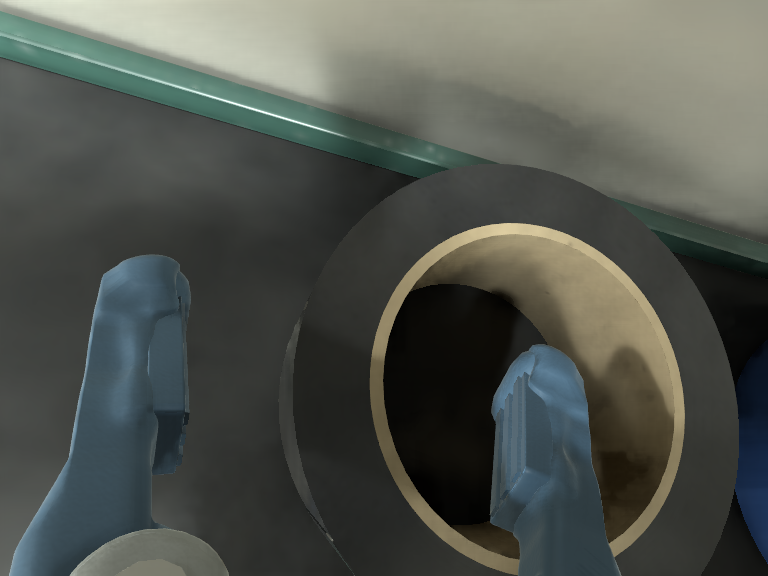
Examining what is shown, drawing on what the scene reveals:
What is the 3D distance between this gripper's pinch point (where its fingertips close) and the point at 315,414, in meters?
0.020

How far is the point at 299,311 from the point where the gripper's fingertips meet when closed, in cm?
4.6

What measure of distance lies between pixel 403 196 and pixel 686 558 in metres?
0.108

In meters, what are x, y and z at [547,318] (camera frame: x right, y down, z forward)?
(0.054, 0.010, 0.174)

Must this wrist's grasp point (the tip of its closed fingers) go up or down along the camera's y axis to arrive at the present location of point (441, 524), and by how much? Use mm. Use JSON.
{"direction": "down", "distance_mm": 38}

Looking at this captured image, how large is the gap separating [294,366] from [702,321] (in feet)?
0.357

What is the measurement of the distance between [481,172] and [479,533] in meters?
0.098

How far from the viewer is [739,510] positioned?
18.4cm

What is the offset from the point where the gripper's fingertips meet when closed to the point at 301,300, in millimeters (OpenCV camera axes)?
(-19, -8, 42)

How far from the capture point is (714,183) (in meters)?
0.179

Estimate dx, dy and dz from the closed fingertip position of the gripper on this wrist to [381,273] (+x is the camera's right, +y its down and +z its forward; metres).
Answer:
(0.006, -0.015, 0.000)

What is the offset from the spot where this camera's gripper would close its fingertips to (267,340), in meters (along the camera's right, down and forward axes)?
(-0.028, 0.004, 0.037)

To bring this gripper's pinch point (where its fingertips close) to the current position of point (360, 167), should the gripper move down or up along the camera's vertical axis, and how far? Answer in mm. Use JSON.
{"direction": "up", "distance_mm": 54}

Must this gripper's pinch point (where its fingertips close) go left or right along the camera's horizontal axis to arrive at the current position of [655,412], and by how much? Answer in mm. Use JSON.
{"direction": "right", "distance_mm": 78}

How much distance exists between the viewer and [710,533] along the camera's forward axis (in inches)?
4.96

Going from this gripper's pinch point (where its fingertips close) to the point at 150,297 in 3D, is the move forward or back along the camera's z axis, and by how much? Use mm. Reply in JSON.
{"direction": "back", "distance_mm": 25}

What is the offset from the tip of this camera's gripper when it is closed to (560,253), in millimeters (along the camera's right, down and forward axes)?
(54, -21, 19)

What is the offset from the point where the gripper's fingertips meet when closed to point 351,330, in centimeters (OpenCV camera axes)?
(0.0, -0.3, -0.6)

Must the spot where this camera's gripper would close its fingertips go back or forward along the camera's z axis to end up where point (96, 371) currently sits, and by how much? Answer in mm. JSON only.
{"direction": "back", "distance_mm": 39}

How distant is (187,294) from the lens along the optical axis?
0.347ft
